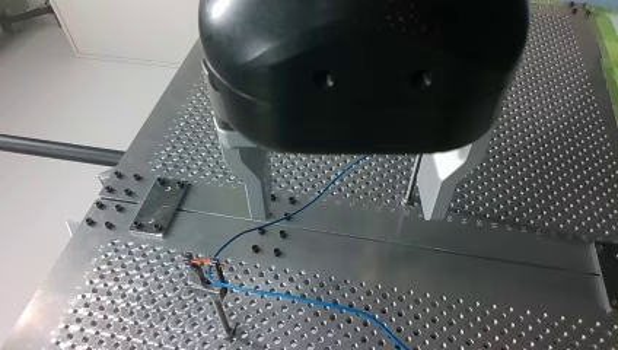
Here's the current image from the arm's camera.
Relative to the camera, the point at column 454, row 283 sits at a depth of 0.564 m.
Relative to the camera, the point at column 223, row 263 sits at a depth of 0.582 m.
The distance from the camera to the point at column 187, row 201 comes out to 0.651 m.
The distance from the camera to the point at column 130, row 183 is 0.674 m.
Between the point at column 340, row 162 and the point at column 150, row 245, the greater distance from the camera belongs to the point at column 340, row 162.
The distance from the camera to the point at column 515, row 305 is 0.544 m.
